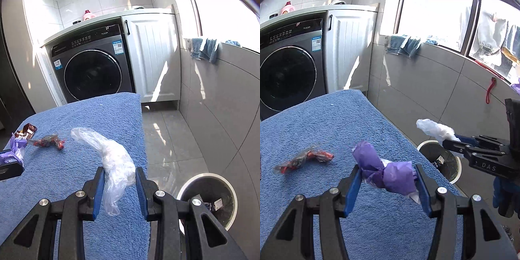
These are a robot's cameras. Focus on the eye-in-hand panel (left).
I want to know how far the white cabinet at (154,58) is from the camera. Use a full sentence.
Relative to the camera, the white cabinet at (154,58) sits at a depth of 823 millimeters.
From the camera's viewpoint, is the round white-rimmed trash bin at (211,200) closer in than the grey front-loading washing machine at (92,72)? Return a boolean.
true
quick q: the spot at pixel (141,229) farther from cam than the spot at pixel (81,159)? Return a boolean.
false
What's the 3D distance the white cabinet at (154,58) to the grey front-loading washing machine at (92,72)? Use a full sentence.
The segment joining the white cabinet at (154,58) and the grey front-loading washing machine at (92,72) has a length of 487 millimeters.
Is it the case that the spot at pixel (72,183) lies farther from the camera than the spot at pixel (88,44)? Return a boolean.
false
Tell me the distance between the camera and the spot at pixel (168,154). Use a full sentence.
The distance between the camera and the spot at pixel (168,154) comes out to 774 millimeters.
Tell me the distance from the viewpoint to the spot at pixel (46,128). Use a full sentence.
The camera is separated from the spot at pixel (46,128) by 361 millimeters.
